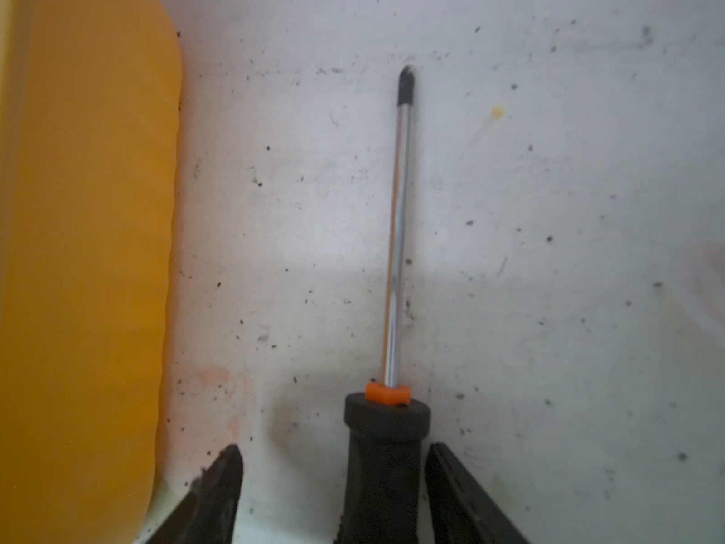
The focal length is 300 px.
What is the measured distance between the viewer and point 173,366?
0.359ft

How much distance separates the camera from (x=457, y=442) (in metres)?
0.097

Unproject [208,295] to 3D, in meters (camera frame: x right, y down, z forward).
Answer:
(-0.059, 0.008, 0.112)

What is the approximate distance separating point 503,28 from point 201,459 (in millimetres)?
177

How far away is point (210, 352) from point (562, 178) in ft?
0.433

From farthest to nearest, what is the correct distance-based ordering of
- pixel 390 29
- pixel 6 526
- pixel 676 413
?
pixel 390 29 > pixel 676 413 > pixel 6 526

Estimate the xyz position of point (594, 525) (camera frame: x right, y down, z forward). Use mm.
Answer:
(65, 67, 91)

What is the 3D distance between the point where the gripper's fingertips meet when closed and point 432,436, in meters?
0.030

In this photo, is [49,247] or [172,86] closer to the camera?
[49,247]

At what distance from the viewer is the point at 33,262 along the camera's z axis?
0.196ft

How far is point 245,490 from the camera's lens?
0.077 m

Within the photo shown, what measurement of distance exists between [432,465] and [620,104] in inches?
4.63

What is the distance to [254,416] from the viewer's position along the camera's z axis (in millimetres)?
104

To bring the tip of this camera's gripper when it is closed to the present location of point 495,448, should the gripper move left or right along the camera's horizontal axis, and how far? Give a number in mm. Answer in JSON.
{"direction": "right", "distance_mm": 48}

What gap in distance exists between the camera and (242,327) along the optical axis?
0.356 ft

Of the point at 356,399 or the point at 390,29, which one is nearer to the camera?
the point at 356,399

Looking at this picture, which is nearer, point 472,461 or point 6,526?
point 6,526

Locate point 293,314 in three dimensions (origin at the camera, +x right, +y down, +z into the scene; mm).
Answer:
(-25, 14, 107)

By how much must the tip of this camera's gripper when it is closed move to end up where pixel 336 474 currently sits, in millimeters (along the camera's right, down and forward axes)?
(-1, 10, 6)

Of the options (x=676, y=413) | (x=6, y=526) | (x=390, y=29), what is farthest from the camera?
(x=390, y=29)

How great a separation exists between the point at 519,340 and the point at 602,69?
85mm

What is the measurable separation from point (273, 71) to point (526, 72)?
0.301 ft

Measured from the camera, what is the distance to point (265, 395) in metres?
0.105

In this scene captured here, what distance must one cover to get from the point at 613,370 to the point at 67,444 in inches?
5.84

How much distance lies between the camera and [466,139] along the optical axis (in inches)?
4.25

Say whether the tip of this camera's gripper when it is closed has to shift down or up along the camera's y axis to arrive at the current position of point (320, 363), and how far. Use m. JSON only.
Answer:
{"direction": "up", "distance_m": 0.023}

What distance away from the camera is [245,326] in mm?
109
